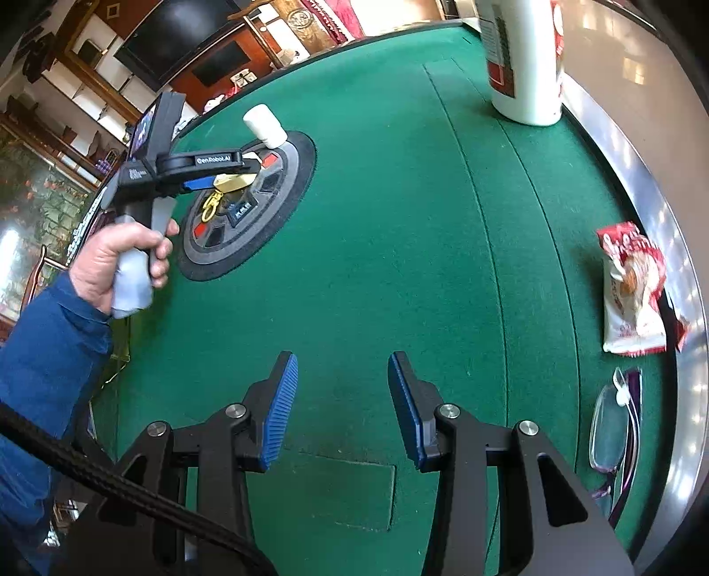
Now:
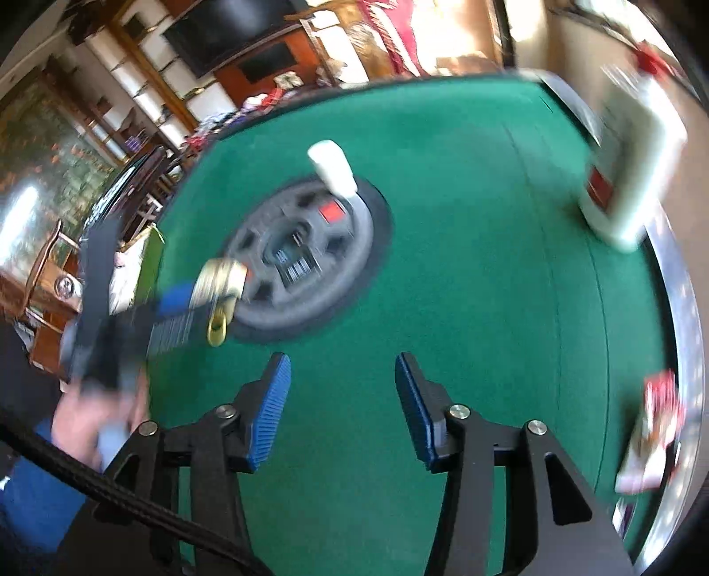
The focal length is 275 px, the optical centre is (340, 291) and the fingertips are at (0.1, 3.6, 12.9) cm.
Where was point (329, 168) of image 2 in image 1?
[261, 125]
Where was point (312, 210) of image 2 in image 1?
[254, 165]
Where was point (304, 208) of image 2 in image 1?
[248, 166]
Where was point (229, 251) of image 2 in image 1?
[190, 217]
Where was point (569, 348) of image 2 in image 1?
[499, 220]
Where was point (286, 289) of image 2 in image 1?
[233, 228]
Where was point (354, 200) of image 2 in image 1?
[285, 146]
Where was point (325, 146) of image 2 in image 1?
[257, 109]
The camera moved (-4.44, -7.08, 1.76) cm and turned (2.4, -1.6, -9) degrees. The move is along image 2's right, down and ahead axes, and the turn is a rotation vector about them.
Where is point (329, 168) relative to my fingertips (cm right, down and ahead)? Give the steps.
Match in image 1: (261, 125)
Lens distortion: too large to triangulate
Depth ≈ 25.9 cm
Right of the camera ≈ -1.1 cm
Down from the camera ≈ -12.5 cm
From the fingertips = (right, down, depth) - fingertips = (-1.1, -12.5, 25.9) - (0.1, 3.6, 12.9) = (-1.2, -16.1, 13.0) cm
Would the fingertips close on that exact spot? no
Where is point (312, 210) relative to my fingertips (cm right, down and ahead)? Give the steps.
Match in image 1: (254, 165)
Lens distortion: too large to triangulate
Depth ≈ 30.9 cm
Right of the camera ≈ -3.3 cm
Down from the camera ≈ -9.3 cm
From the fingertips = (right, down, depth) - fingertips = (-3.3, -9.3, 30.9) - (0.1, 3.6, 12.9) = (-3.4, -12.9, 18.0) cm
Would the fingertips close on that exact spot? no
